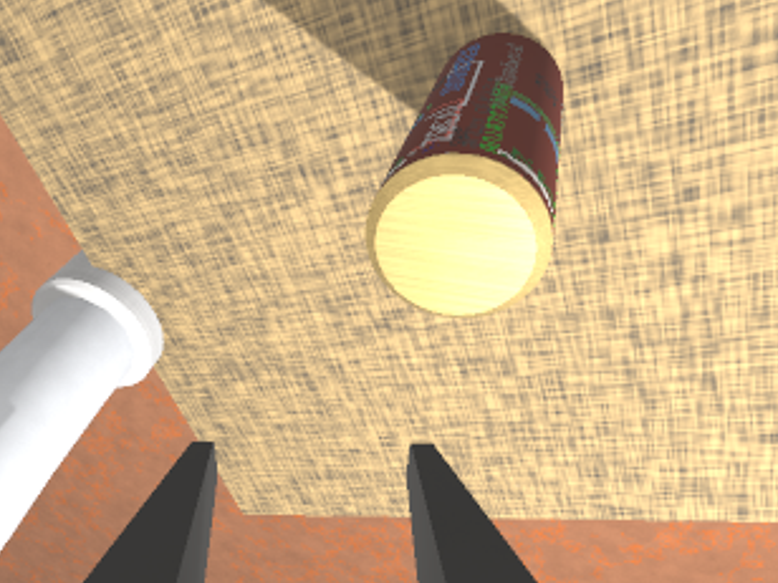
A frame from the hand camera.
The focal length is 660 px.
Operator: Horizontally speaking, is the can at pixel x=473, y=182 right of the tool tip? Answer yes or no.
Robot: Yes.
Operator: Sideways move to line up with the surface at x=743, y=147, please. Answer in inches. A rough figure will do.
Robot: In the left-right direction, the surface at x=743, y=147 is displaced from the claw by 7 in right.
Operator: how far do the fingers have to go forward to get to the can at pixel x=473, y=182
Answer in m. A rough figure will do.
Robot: The axial distance from the jaws to the can at pixel x=473, y=182 is 0.08 m.
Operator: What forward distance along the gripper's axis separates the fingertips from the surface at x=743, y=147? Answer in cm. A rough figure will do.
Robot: The along-axis distance from the fingertips to the surface at x=743, y=147 works out to 18 cm.
